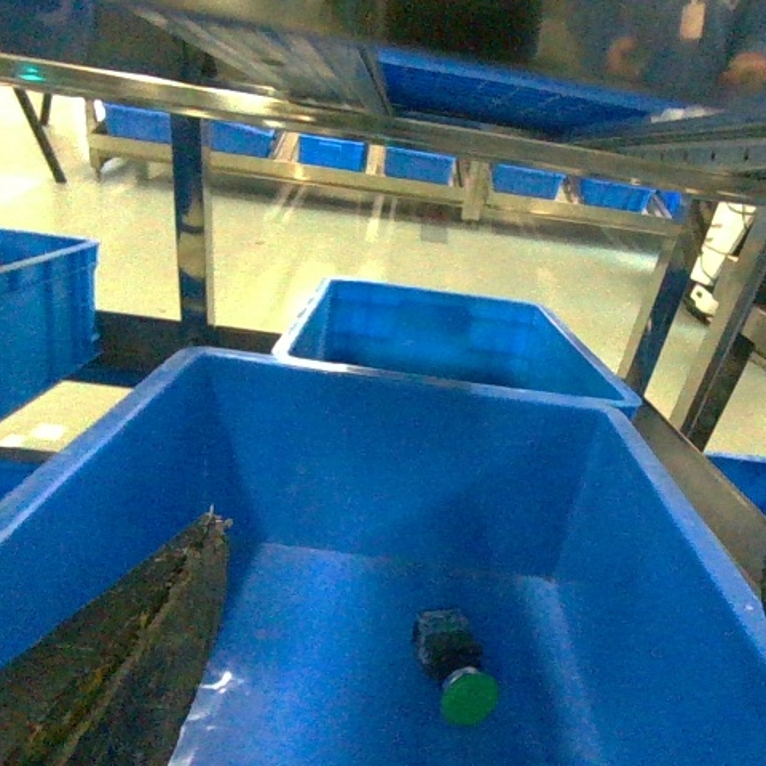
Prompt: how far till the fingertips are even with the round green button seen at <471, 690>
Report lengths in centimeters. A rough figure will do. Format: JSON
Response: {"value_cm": 18}

